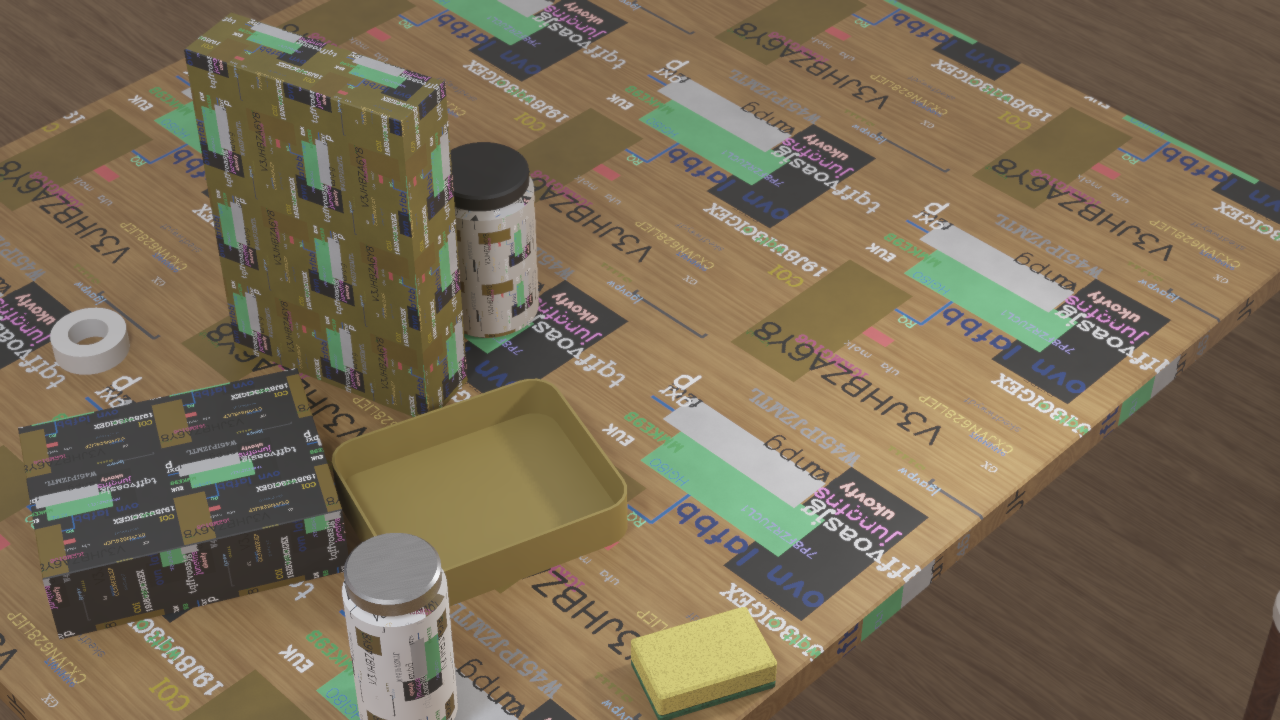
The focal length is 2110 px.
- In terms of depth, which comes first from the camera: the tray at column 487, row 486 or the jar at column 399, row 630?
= jar
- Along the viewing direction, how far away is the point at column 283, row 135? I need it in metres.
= 1.51
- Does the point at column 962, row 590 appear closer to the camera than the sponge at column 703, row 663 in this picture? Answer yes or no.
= no
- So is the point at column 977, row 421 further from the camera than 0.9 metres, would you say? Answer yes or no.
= yes
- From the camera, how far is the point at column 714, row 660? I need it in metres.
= 1.42
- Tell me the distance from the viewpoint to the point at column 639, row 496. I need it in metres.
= 1.57
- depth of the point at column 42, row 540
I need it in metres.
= 1.45
